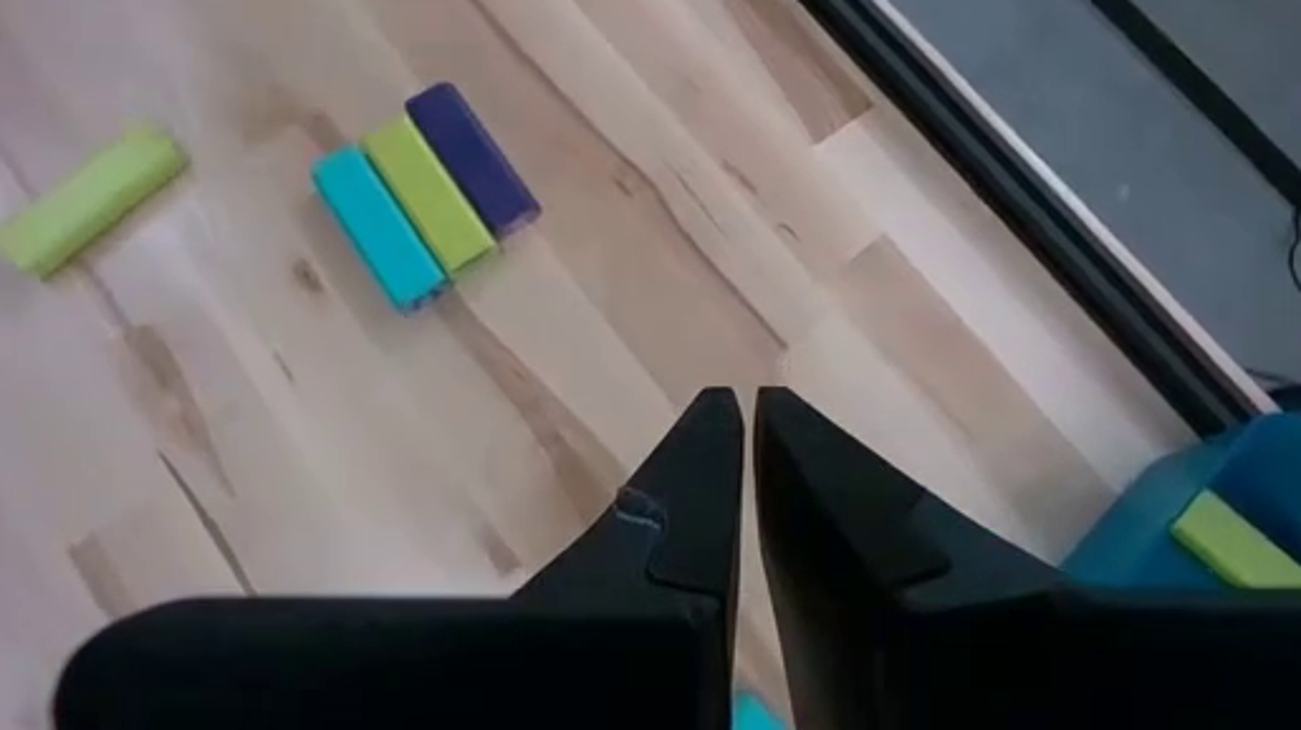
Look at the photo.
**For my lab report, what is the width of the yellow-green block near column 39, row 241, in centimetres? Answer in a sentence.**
To grasp the yellow-green block near column 39, row 241, the gripper must open about 2.7 centimetres.

